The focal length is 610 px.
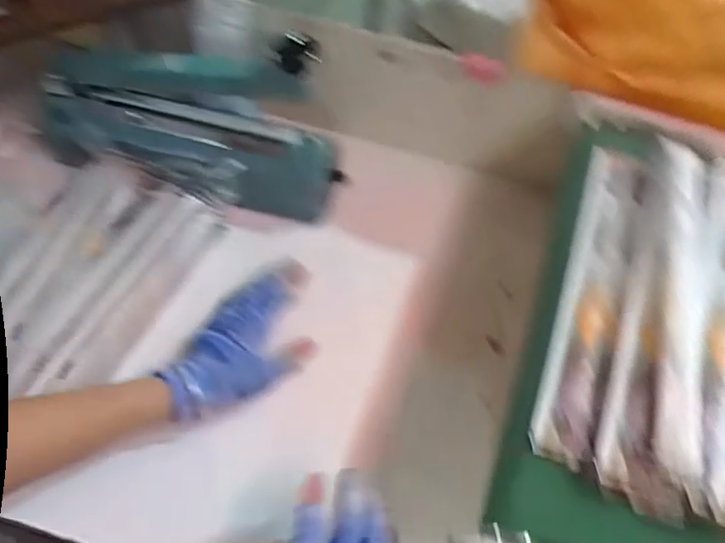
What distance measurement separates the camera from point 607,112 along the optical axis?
591 mm

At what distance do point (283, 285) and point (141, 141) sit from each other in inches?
9.23

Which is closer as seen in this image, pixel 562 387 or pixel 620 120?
pixel 562 387

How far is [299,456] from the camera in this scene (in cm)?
61.9

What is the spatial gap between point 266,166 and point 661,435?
43.9 cm

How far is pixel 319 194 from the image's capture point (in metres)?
0.67

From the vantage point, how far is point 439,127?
27.90 inches

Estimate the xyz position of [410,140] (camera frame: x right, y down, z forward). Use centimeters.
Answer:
(5.9, -15.9, 73.4)

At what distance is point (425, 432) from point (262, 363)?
0.18m

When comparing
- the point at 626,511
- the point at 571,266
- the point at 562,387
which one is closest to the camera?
the point at 626,511

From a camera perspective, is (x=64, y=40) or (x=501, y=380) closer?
(x=501, y=380)

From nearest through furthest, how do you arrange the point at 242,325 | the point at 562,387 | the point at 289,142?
the point at 562,387 → the point at 242,325 → the point at 289,142

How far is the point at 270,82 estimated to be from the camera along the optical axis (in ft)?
1.91

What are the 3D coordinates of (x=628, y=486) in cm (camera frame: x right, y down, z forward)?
(16.5, 13.3, 37.5)

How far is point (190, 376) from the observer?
20.68 inches

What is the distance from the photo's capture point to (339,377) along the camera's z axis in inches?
23.78

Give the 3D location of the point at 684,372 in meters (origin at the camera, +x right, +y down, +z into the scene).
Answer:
(0.214, 0.067, 0.403)

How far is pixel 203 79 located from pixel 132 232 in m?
0.17

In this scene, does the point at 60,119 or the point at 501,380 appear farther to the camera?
the point at 60,119

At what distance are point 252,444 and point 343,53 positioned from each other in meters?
0.43

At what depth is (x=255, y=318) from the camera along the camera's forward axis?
0.55m

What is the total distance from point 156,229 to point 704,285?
1.613 feet

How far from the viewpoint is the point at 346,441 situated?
0.61m
